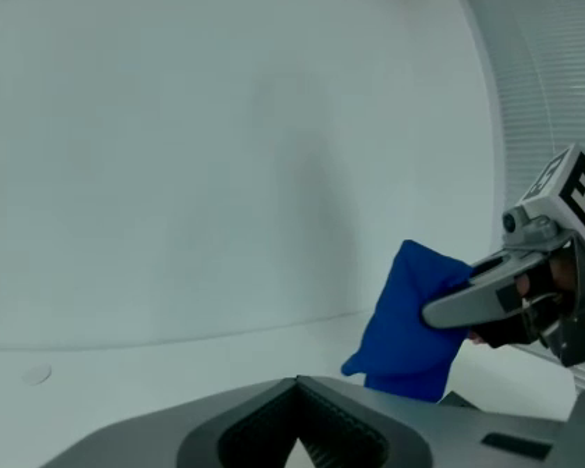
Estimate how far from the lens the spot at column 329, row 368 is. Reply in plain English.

The spot at column 329, row 368 sits about 31.5 centimetres away.

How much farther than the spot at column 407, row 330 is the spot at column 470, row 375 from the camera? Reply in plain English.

11.9 centimetres more distance.

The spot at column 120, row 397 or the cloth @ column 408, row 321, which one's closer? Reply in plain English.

The cloth @ column 408, row 321 is nearer the lens.

